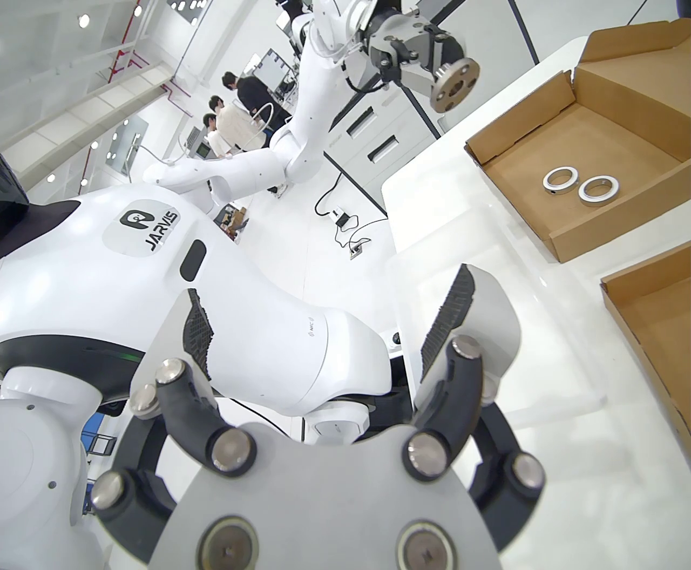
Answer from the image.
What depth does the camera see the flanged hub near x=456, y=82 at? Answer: 252 mm
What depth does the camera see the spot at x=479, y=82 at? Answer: 792 mm
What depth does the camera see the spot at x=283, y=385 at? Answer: 426 mm
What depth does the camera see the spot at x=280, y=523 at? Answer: 48 mm
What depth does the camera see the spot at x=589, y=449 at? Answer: 255 mm
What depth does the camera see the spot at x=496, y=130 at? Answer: 499 mm
